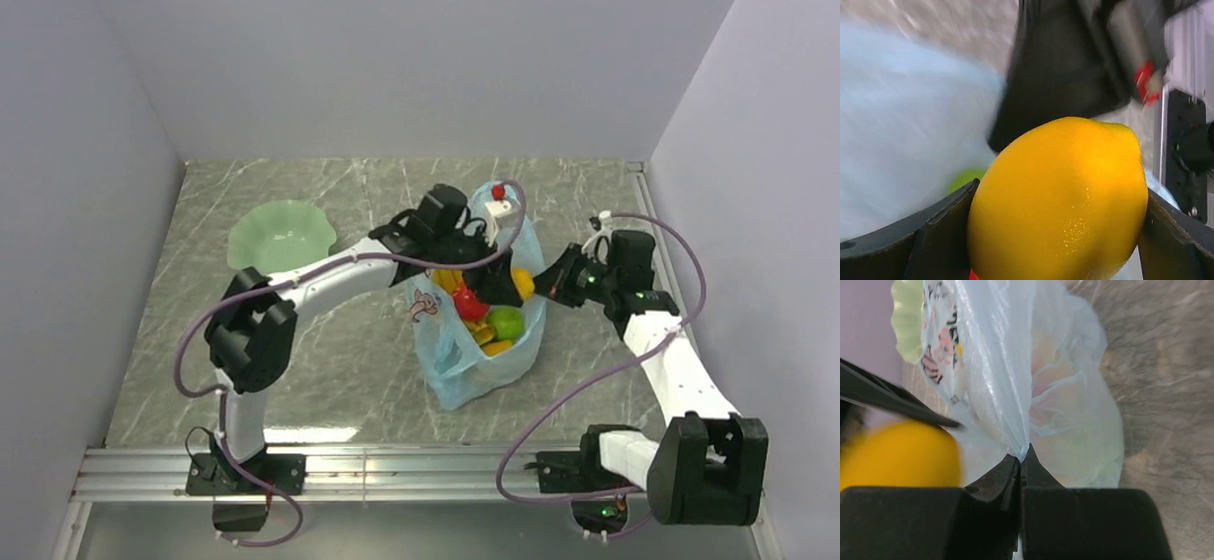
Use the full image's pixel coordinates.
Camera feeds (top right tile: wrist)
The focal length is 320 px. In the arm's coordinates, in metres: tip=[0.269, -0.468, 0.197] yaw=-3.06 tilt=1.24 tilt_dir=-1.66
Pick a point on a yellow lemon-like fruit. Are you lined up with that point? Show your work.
Yellow lemon-like fruit: at (1058, 212)
Spot straight below the gripper: (1059, 191)
Offset right in the picture ≈ -0.019 m
Offset up in the picture ≈ -0.015 m
Picture right, in the arm's axes = (cos(yaw), sin(yaw)) = (cos(-3.06), sin(-3.06)) = (-0.997, -0.082)
Picture up, in the arm's axes = (-sin(yaw), cos(yaw)) = (0.082, -0.997)
Move = offset right × picture right + offset up × picture up = -0.019 × (-0.997, -0.082) + (-0.015) × (0.082, -0.997) = (0.018, 0.017) m
New position = tip + move = (0.269, -0.468) + (0.018, 0.017) = (0.287, -0.451) m
Length of the move = √(0.018² + 0.017²) = 0.025 m
Lined up (within 0.02 m)? 0.025 ≥ 0.02, so no
